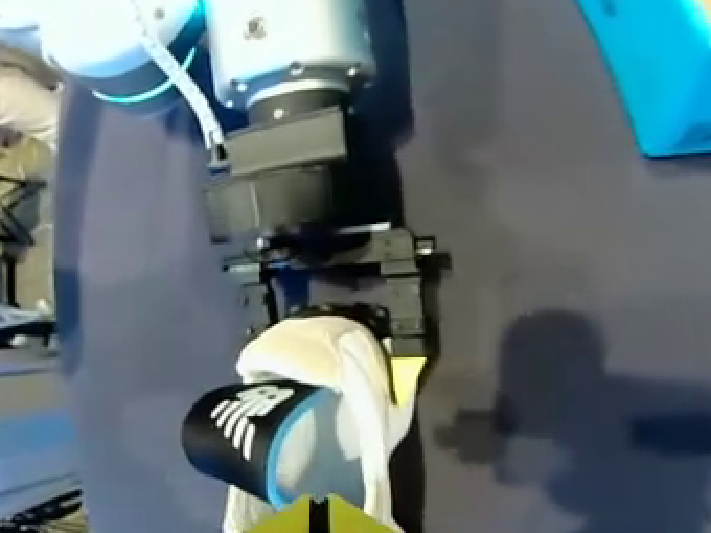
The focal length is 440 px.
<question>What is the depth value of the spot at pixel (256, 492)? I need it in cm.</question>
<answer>17.1 centimetres</answer>
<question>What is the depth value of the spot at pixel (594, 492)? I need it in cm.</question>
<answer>23.6 centimetres</answer>
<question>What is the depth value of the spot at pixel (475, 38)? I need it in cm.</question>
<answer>30.1 centimetres</answer>
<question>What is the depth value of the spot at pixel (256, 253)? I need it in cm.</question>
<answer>27.9 centimetres</answer>
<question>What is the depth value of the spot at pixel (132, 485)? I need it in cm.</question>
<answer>39.7 centimetres</answer>
